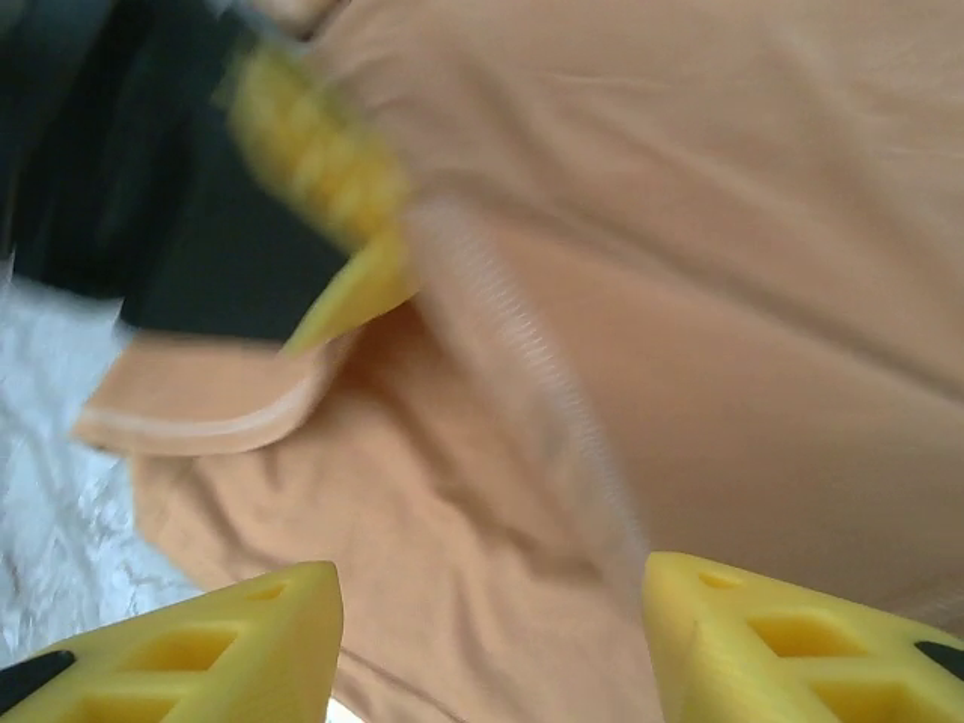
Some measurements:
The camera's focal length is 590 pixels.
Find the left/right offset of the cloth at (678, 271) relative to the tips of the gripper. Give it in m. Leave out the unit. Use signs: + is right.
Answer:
+0.079
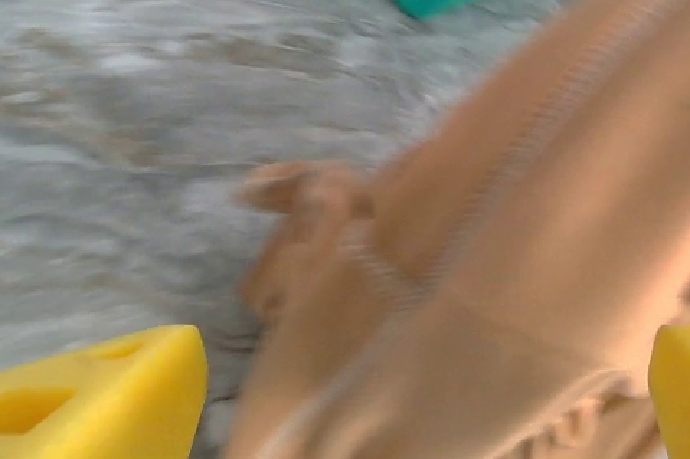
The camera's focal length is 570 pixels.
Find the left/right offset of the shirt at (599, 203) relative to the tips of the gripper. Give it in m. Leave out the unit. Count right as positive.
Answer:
+0.038
